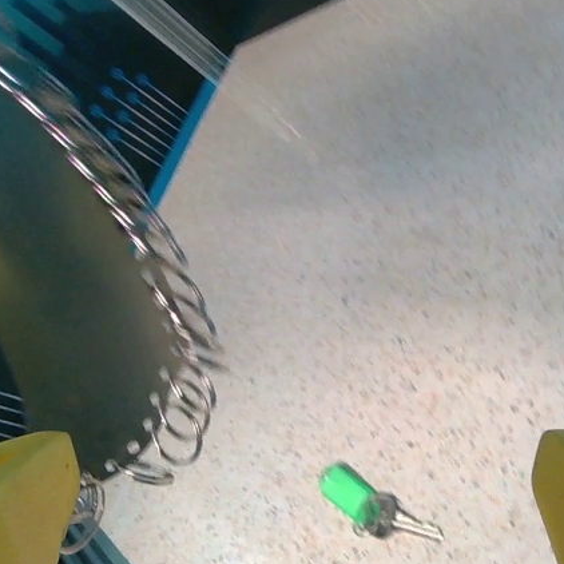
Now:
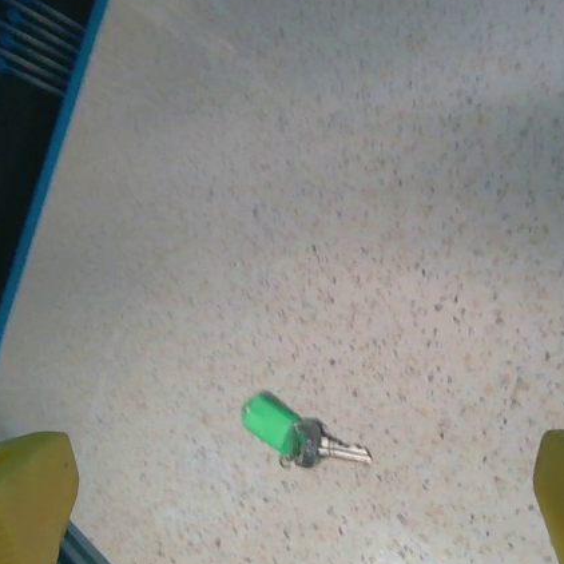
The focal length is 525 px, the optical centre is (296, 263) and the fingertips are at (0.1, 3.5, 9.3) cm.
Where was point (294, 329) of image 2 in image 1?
[375, 409]
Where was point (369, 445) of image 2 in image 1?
[441, 524]
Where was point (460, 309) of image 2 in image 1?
[535, 413]
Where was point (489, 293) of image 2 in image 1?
[562, 402]
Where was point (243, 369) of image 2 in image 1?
[322, 440]
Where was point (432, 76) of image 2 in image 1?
[518, 208]
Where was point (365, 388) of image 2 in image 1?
[441, 471]
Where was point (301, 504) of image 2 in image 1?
out of view
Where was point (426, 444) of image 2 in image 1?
[497, 529]
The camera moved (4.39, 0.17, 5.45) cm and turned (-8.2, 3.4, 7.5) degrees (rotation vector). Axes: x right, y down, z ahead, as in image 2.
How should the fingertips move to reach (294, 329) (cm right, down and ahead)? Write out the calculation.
Same point in image 1: (375, 409)
Lens distortion: small
Without the rotation = (375, 409) rotated by (8.2, -3.4, -7.5) degrees = (355, 321)
Shift in x = 355 − 294 = 61 px
Pixels from centre = 355 − 296 = 59 px
Depth = (focal length × move right − pixels from centre × move ahead) / shift = (525 × 4.39 − 59 × 5.45) / 61 = (2304.75 − 321.55) / 61 = 1983.2 / 61 = 32.5 cm
Right of the camera = (x − centre x) × depth / focal length = (294 − 296) × 32.5 / 525 = -0.1 cm
Down from the camera = (y − centre y) × depth / focal length = (329 − 263) × 32.5 / 525 = 4.1 cm
From the fingertips = (right, down, depth) − fingertips = (-0.1, 4.1, 32.5) − (0.1, 3.5, 9.3) = (-0.2, 0.6, 23.2) cm
Between the fingers? no
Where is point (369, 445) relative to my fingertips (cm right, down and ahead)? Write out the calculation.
Same point in image 1: (441, 524)
Lens distortion: small
Without the rotation = (441, 524) rotated by (8.2, -3.4, -7.5) degrees = (427, 416)
Shift in x = 427 − 369 = 58 px
Pixels from centre = 427 − 296 = 131 px
Depth = (focal length × move right − pixels from centre × move ahead) / shift = (525 × 4.39 − 131 × 5.45) / 58 = (2304.75 − 713.95) / 58 = 1590.8 / 58 = 27.4 cm
Right of the camera = (x − centre x) × depth / focal length = (369 − 296) × 27.4 / 525 = 3.8 cm
Down from the camera = (y − centre y) × depth / focal length = (445 − 263) × 27.4 / 525 = 9.5 cm
From the fingertips = (right, down, depth) − fingertips = (3.8, 9.5, 27.4) − (0.1, 3.5, 9.3) = (3.7, 6.0, 18.1) cm
Between the fingers? no
